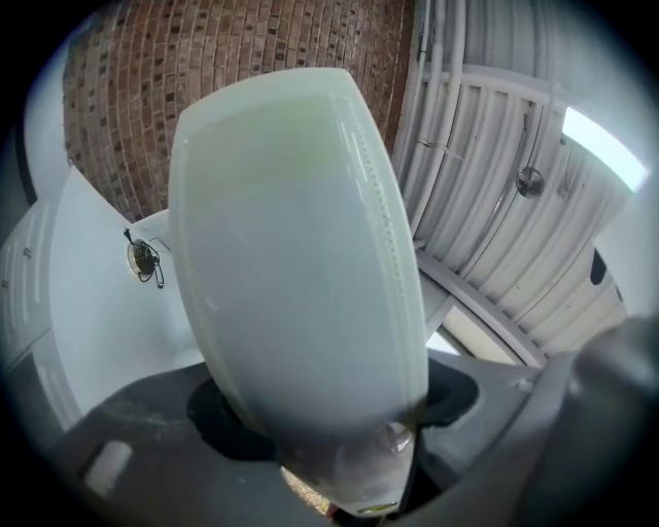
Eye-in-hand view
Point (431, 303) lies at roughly 1.23 m from the camera.
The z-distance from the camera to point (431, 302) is 1.24 m.
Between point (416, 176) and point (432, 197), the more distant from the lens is point (432, 197).
